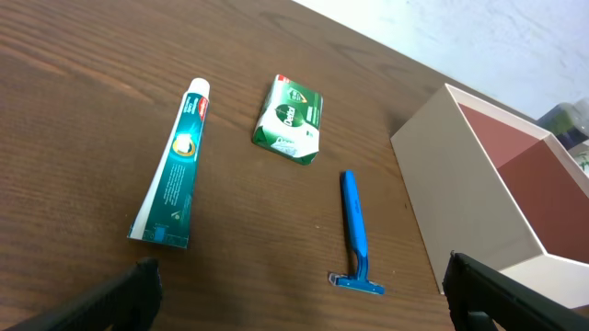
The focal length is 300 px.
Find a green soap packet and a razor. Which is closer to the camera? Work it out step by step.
Green soap packet: pixel (287, 127), depth ≈ 25.9 cm
Razor: pixel (354, 281), depth ≈ 21.6 cm
Depths: 21.6 < 25.9
Closer: razor
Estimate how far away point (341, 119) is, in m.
0.358
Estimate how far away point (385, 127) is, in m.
0.392
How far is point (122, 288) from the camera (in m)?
0.076
